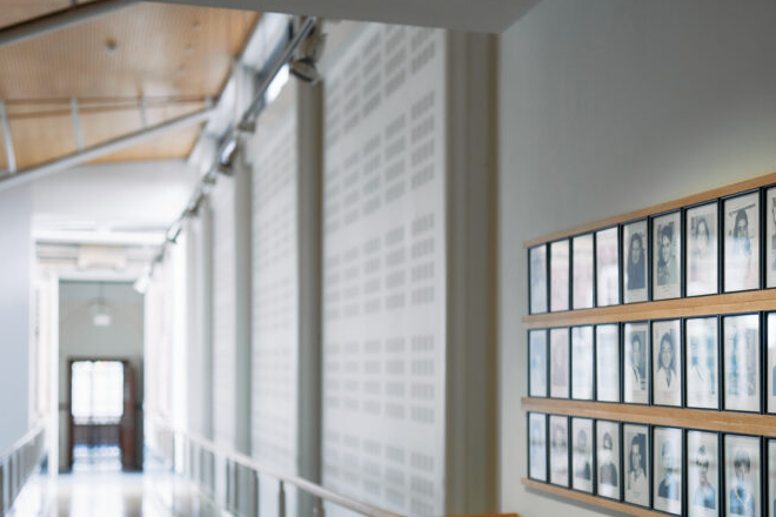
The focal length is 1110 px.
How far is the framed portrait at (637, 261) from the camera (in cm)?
343.4
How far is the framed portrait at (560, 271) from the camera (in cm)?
404.1
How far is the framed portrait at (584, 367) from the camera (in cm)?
384.4
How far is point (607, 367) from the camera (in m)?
3.637
